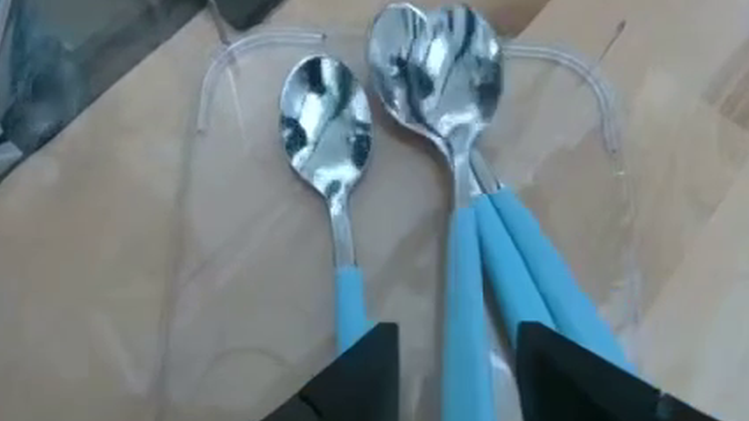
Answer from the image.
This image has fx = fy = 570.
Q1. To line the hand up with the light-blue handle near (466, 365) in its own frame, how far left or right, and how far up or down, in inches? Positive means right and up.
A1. 0.2, -0.9

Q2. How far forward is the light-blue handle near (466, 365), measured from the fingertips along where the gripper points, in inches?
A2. 1.1

